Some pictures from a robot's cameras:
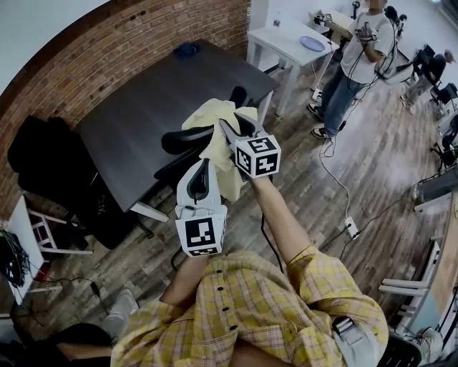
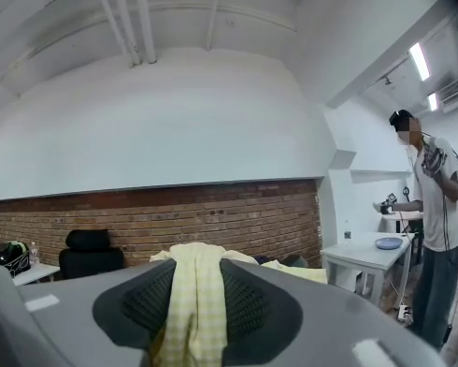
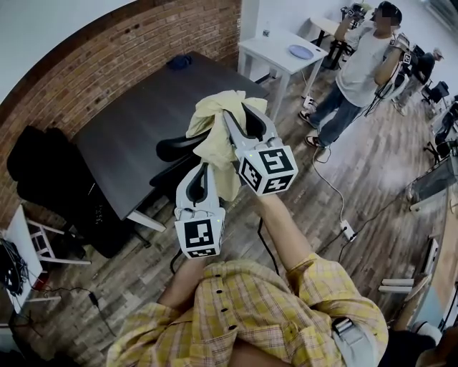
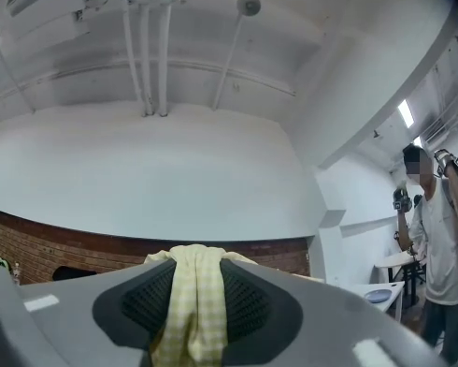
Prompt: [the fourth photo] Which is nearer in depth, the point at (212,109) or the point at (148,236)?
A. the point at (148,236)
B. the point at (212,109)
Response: A.

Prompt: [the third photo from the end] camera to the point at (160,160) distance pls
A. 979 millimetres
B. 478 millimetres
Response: A.

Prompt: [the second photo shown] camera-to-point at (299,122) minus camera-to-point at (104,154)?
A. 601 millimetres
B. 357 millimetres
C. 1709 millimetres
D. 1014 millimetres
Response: A.

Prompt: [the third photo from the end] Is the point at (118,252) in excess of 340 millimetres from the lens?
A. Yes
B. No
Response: A.

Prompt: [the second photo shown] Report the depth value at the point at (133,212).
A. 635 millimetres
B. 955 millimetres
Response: B.

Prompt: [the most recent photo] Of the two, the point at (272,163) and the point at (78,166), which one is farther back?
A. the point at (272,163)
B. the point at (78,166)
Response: A.

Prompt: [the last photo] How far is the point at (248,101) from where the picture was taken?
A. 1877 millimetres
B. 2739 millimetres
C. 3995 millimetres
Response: A.

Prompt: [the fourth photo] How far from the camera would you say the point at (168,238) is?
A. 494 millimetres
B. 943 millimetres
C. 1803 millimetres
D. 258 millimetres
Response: B.

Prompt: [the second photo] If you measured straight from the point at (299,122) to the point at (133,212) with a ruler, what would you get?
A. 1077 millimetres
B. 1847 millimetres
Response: B.

